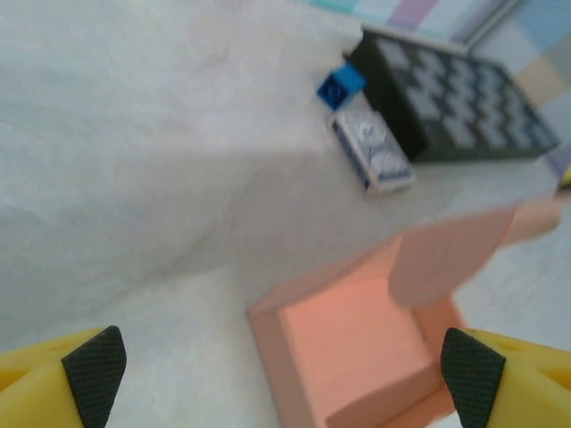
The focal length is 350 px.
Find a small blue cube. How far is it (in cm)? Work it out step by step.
Position in the image: (343, 84)
Edges: (325, 102), (356, 70)
Apparent span = √((356 − 325)² + (102 − 70)²) = 45 px
Actual span ≈ 4.9 cm
Distance from the camera = focal length × actual span / apparent span = 350 × 4.9 / 45 = 38.1 cm
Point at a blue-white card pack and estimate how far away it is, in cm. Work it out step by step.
Position in the image: (361, 133)
Edges: (349, 112), (395, 189)
Apparent span = √((395 − 349)² + (189 − 112)²) = 90 px
Actual span ≈ 9.5 cm
Distance from the camera = focal length × actual span / apparent span = 350 × 9.5 / 90 = 36.9 cm
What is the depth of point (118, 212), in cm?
22.6
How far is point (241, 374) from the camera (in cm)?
21.3
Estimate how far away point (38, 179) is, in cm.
21.3
